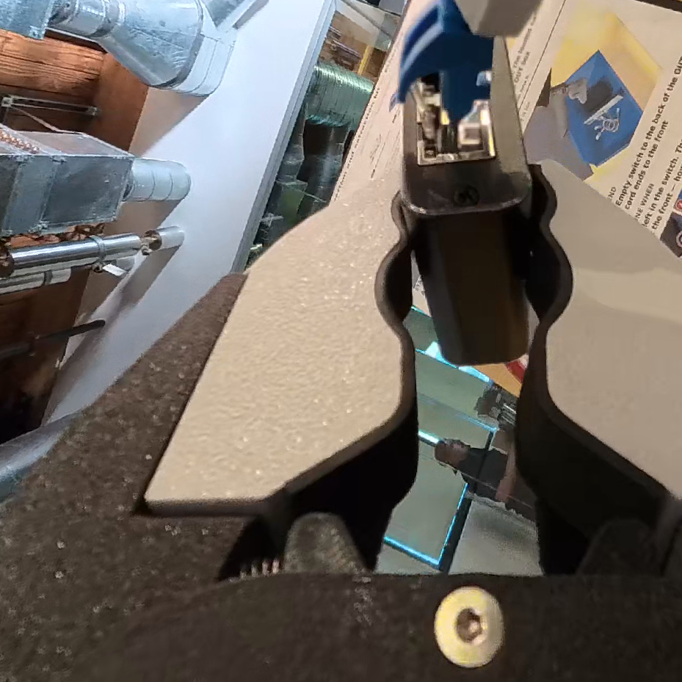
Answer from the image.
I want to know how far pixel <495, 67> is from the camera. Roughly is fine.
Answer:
I'd estimate 10 cm.
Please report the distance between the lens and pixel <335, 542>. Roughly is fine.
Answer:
7 cm from the camera.
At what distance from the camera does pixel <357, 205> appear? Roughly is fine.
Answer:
I'd say 11 cm.
